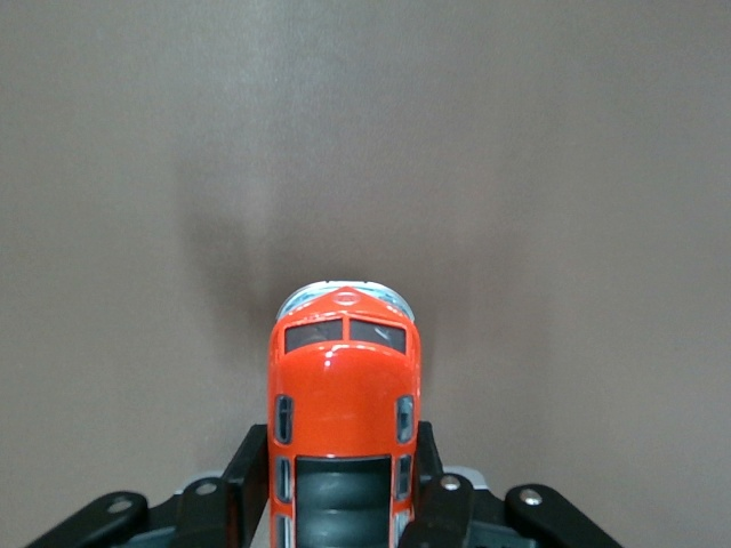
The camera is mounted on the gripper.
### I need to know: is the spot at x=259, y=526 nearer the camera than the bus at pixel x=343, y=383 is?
No

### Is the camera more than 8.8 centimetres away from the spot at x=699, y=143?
Yes

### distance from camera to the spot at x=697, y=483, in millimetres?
The spot at x=697, y=483 sits about 191 millimetres away.

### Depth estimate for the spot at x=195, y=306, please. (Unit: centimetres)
It's 16.6 centimetres away.

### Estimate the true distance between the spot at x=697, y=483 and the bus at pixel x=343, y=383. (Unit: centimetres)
Around 17.6 centimetres, point to point.

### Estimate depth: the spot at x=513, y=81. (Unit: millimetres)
It's about 164 millimetres away.

